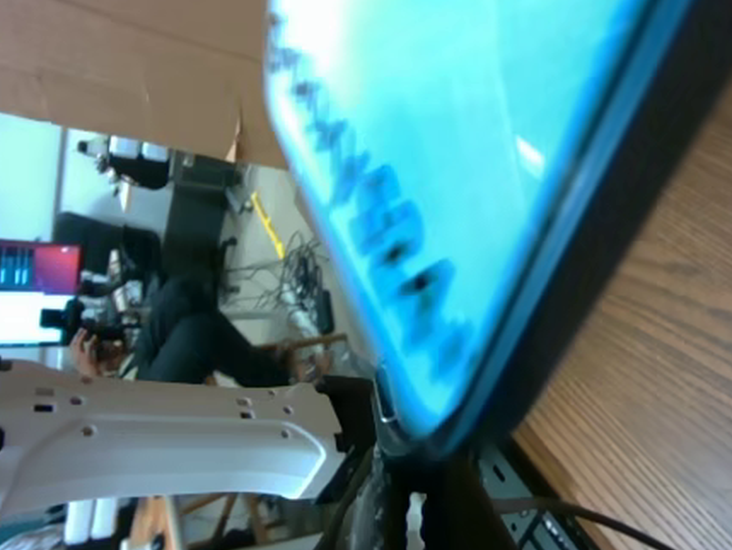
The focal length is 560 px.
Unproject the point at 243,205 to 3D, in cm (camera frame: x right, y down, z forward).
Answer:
(-95.8, -55.2, 456.1)

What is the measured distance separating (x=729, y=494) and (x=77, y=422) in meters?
0.37

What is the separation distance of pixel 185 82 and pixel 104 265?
3255 mm

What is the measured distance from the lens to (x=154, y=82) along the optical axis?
829mm

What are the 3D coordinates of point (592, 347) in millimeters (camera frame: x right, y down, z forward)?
(168, 54, 393)

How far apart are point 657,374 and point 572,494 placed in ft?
0.39

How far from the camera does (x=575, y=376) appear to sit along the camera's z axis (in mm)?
405

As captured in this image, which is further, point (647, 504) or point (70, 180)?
point (70, 180)

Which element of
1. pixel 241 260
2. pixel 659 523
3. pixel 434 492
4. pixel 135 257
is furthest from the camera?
pixel 241 260

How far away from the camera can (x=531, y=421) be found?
44.1 centimetres

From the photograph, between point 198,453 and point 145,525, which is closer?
point 198,453

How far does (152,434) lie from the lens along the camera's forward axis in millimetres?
340

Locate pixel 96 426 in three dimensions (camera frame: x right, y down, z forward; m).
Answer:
(-0.146, 0.083, 0.323)

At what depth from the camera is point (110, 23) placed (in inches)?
30.94

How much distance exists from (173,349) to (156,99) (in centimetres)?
132.5

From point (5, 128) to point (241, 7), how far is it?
3.65m

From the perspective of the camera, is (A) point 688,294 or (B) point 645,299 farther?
(B) point 645,299

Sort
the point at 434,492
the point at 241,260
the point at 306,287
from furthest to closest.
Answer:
the point at 241,260 > the point at 306,287 > the point at 434,492

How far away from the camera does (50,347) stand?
11.794ft

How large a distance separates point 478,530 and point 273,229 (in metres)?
3.91

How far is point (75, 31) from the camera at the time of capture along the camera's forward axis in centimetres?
77.5

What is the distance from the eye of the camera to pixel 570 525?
1.299 ft

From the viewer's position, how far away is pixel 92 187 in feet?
13.67
